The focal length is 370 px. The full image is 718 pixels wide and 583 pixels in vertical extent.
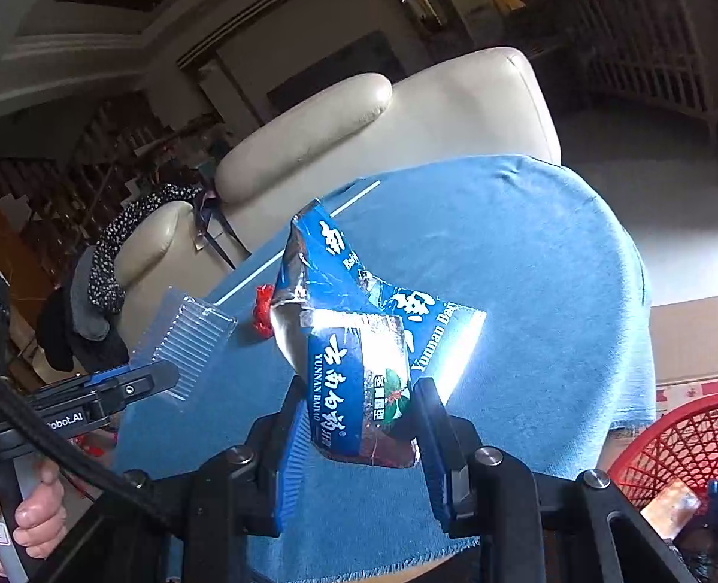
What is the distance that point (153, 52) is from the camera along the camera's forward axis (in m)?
3.61

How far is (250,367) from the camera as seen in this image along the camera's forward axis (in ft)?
1.66

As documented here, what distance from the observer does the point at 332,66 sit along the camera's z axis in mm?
4080

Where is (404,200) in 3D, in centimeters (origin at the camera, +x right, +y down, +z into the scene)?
(8.7, -17.3, 68.3)

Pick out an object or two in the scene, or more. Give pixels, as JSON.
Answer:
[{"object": "cardboard box", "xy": [700, 339]}]

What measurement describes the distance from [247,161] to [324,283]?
875 mm

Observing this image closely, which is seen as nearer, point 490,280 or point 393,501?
point 393,501

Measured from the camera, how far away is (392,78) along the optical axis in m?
4.16

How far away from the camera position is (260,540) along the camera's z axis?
0.27m

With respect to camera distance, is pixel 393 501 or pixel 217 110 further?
pixel 217 110

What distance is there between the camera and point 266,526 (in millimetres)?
65

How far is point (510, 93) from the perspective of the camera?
746 millimetres

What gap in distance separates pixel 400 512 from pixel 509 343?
6.70 inches

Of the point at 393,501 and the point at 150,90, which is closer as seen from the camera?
the point at 393,501

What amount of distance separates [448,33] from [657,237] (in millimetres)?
4227

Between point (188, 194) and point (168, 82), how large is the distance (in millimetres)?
4428

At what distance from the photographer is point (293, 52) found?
398.9cm

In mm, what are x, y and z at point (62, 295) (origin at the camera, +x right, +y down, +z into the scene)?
(-1213, 19, 1148)
